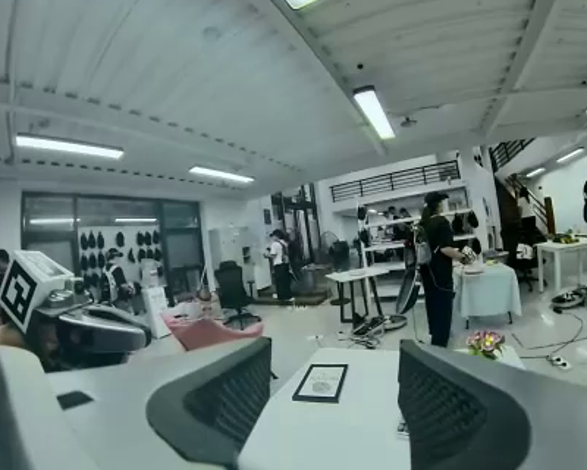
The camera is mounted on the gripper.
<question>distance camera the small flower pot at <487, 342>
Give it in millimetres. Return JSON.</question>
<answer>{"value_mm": 443}</answer>
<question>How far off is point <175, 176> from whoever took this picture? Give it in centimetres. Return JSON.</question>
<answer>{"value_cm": 436.6}</answer>
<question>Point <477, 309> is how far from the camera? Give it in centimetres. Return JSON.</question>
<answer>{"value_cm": 186.3}</answer>
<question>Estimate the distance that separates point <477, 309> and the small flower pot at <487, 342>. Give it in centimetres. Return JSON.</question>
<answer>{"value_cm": 211.4}</answer>
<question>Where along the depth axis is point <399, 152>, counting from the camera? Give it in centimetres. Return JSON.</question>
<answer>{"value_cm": 391.0}</answer>
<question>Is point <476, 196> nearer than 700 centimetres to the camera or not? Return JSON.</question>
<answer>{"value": true}</answer>
